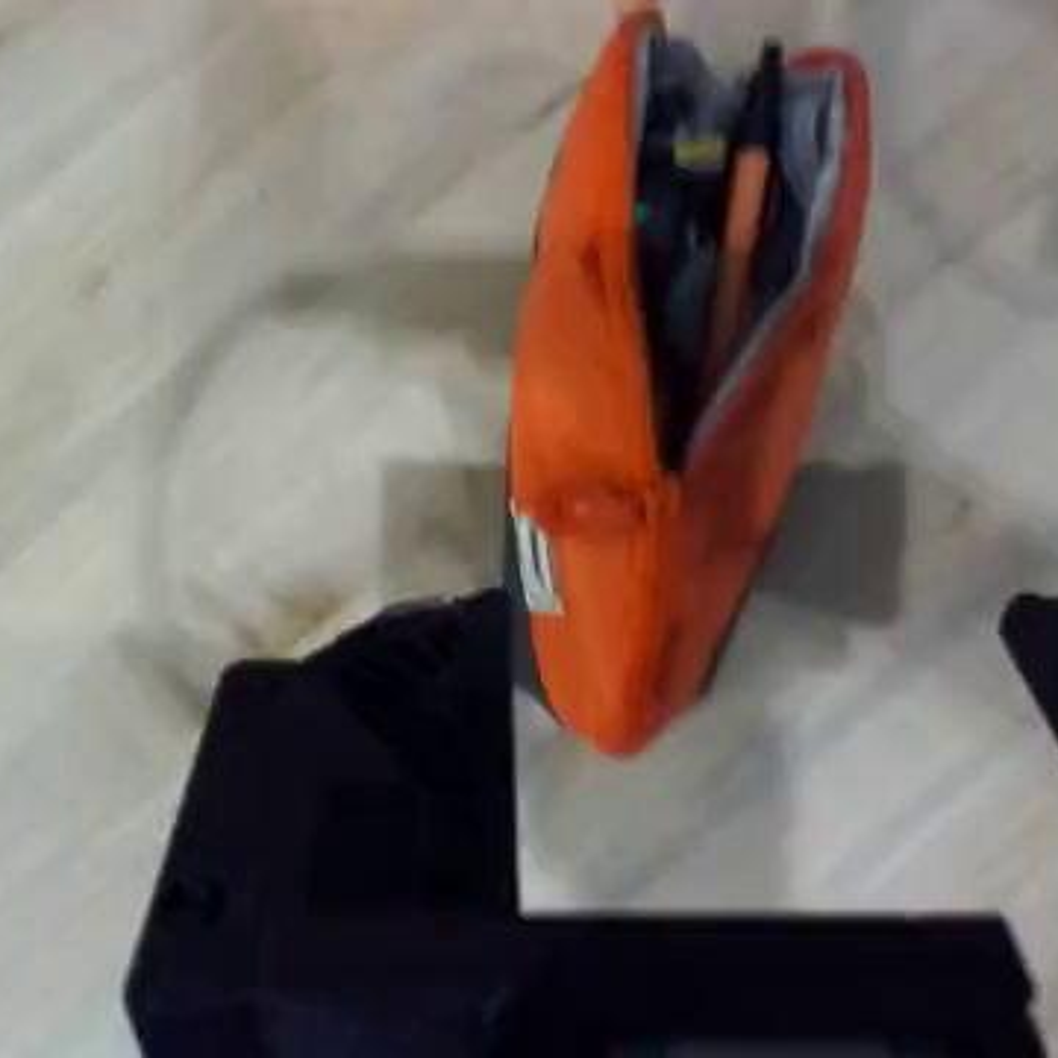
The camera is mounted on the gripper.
The orange bag near (662, 442) — how wide is it in reality? Roughly is fine. roughly 9 cm
What is the longest dimension of the orange bag near (662, 442)? Roughly is fine. roughly 22 cm
dist the orange bag near (662, 442) to the pen near (745, 218)? Roughly is fine. roughly 9 cm
